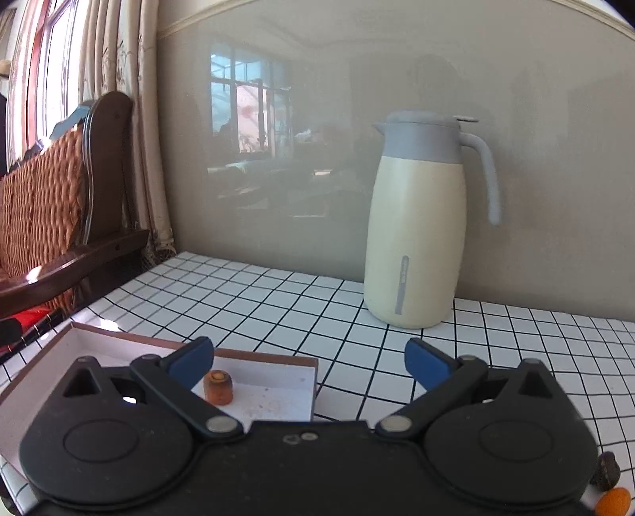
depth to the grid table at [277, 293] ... 46.2cm
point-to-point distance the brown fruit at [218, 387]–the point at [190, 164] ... 49.8cm
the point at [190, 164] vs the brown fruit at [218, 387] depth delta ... 32.5cm
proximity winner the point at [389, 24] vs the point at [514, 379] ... the point at [514, 379]
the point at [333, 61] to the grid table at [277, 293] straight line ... 38.8cm
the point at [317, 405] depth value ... 26.6cm
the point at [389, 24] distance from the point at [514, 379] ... 49.4cm
